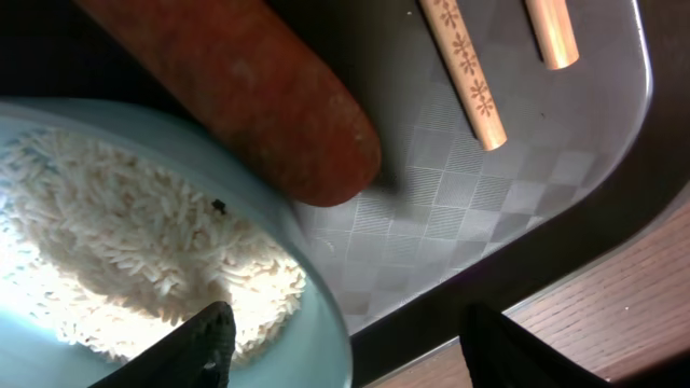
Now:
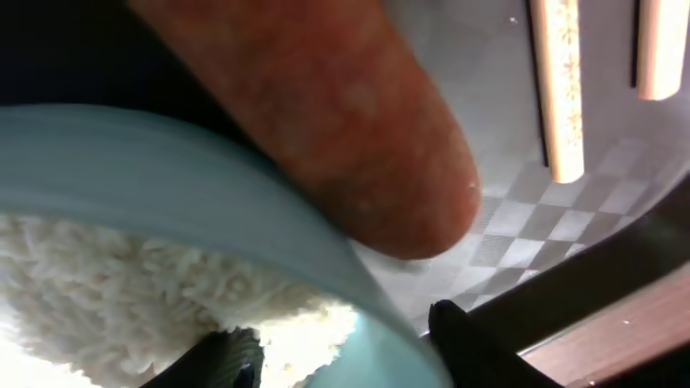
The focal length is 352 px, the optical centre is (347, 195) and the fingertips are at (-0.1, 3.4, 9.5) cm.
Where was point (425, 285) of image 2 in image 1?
[388, 256]
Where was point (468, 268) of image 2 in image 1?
[426, 240]
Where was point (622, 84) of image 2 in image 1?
[532, 61]
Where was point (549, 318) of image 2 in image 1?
[526, 284]
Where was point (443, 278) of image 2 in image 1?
[405, 249]
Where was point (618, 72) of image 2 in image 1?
[526, 51]
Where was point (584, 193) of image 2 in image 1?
[526, 164]
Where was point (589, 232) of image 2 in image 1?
[544, 205]
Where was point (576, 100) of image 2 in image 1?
[477, 74]
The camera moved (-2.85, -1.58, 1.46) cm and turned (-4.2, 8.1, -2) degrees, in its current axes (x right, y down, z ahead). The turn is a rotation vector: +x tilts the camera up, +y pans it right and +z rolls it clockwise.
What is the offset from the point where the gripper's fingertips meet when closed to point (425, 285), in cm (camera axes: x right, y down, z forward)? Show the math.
Match in image 1: (388, 256)
Lens distortion: small
Without the rotation = (388, 256) rotated by (4.2, -8.1, 2) degrees = (336, 230)
Parallax in x = 336 - 425 = -89 px
Pixels from centre = 336 - 347 = -11 px
Depth = (focal length * move right - pixels from centre * move ahead) / parallax = (352 * (-2.85) - (-11) * 1.46) / (-89) = (-1003.2 - (-16.06)) / (-89) = -987.14 / (-89) = 11.1 cm
Right of the camera = (x - centre x) * depth / focal length = (425 - 347) * 11.1 / 352 = 2.5 cm
Down from the camera = (y - centre y) * depth / focal length = (285 - 195) * 11.1 / 352 = 2.8 cm
Offset = (right, down, depth) - fingertips = (2.5, 2.8, 11.1) - (-0.1, 3.4, 9.5) = (2.6, -0.6, 1.6) cm
If I closed now, would that point be between the fingertips? no
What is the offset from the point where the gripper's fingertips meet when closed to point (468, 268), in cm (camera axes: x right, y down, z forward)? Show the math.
Match in image 1: (426, 240)
Lens distortion: small
Without the rotation = (426, 240) rotated by (4.2, -8.1, 2) degrees = (374, 215)
Parallax in x = 374 - 468 = -94 px
Pixels from centre = 374 - 347 = 27 px
Depth = (focal length * move right - pixels from centre * move ahead) / parallax = (352 * (-2.85) - 27 * 1.46) / (-94) = (-1003.2 - 39.42) / (-94) = -1042.62 / (-94) = 11.1 cm
Right of the camera = (x - centre x) * depth / focal length = (468 - 347) * 11.1 / 352 = 3.8 cm
Down from the camera = (y - centre y) * depth / focal length = (268 - 195) * 11.1 / 352 = 2.3 cm
Offset = (right, down, depth) - fingertips = (3.8, 2.3, 11.1) - (-0.1, 3.4, 9.5) = (3.9, -1.1, 1.6) cm
If I closed now, would that point be between the fingertips? no
